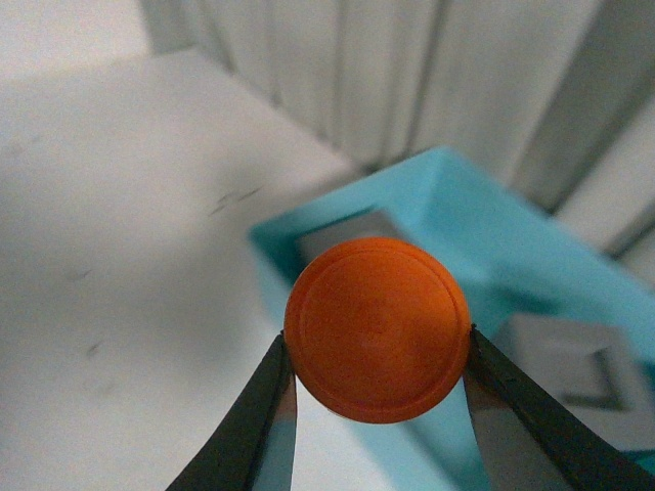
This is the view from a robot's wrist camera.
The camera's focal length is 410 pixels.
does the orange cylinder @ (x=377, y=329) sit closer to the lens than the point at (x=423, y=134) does Yes.
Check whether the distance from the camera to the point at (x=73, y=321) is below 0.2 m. No.
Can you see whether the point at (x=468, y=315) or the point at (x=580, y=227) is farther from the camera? The point at (x=580, y=227).
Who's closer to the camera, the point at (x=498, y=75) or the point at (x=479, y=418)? The point at (x=479, y=418).
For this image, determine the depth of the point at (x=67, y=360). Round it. 0.34 m.
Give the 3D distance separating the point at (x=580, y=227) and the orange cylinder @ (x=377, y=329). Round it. 0.31 m.
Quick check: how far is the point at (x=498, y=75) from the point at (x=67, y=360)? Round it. 0.43 m.
